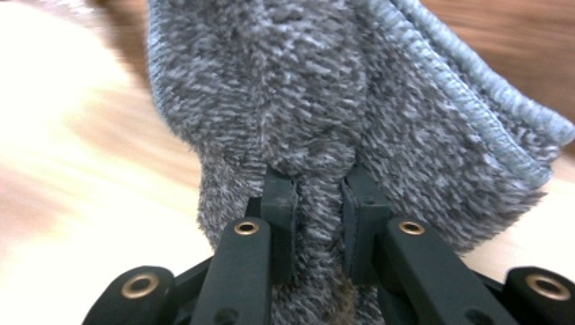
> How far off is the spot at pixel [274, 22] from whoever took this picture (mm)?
79
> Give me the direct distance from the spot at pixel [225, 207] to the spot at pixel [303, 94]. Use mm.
51
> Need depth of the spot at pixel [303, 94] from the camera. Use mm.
82
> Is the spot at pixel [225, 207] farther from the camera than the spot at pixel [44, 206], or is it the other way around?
spot at pixel [44, 206]
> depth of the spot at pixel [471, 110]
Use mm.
83
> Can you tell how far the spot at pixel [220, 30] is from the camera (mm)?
87
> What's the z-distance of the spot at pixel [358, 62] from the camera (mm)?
82
